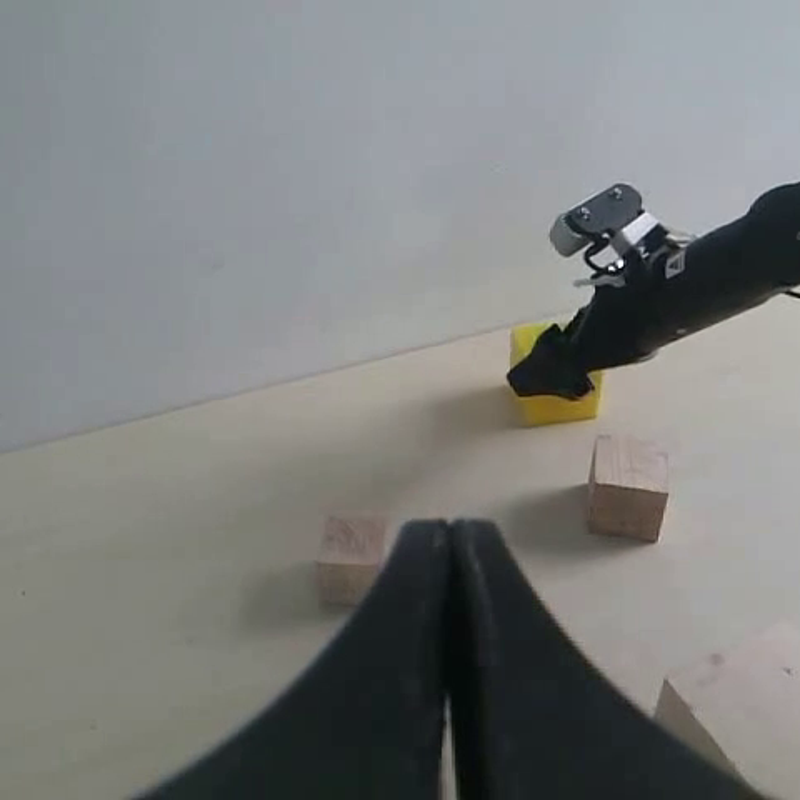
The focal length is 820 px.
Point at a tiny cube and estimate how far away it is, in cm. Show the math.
Pixel: (627, 479)
Edge pixels: (622, 535), (635, 438)
Apparent span = √((635 − 622)² + (535 − 438)²) = 98 px
Actual span ≈ 6.8 cm
Distance from the camera = focal length × actual span / apparent span = 820 × 6.8 / 98 = 56.9 cm
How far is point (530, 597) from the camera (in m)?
0.09
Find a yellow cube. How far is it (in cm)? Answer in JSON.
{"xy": [545, 409], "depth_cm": 65.4}
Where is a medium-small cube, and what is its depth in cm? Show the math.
Pixel: (354, 549)
Edge pixels: (342, 603), (360, 513)
Apparent span = √((360 − 342)² + (603 − 513)²) = 92 px
Actual span ≈ 5.7 cm
Distance from the camera = focal length × actual span / apparent span = 820 × 5.7 / 92 = 50.8 cm
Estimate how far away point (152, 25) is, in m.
0.52
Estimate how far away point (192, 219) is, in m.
0.59
